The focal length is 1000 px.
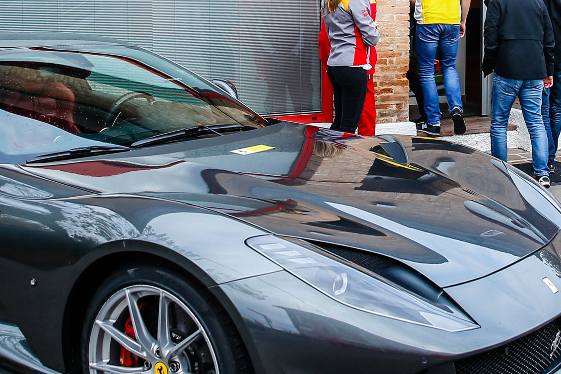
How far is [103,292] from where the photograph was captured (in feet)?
10.2

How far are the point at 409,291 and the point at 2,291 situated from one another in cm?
138

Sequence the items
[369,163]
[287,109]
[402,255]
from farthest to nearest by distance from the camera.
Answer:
1. [287,109]
2. [369,163]
3. [402,255]

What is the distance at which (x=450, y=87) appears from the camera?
9717 mm

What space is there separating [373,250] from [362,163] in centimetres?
93

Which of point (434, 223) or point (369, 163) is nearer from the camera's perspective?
point (434, 223)

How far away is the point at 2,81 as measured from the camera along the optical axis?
3.91 meters

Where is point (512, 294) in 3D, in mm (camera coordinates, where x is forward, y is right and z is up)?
(3076, 695, -321)

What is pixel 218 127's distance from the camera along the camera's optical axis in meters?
4.24

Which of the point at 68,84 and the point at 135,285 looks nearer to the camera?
the point at 135,285

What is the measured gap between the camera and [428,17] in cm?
948

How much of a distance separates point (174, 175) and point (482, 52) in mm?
5756

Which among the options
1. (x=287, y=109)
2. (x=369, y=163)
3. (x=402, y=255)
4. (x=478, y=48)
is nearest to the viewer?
(x=402, y=255)

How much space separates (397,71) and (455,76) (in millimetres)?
657

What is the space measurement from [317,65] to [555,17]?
2261 mm

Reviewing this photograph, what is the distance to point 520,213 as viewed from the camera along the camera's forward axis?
3.65 meters

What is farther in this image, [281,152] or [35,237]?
[281,152]

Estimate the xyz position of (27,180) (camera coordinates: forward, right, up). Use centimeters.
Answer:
(342, -87, 2)

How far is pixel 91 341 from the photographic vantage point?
3171mm

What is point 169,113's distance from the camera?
13.8ft

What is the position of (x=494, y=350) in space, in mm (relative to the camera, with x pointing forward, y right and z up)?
(2920, 608, -462)

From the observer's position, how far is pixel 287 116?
936 centimetres

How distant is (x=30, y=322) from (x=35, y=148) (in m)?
0.68
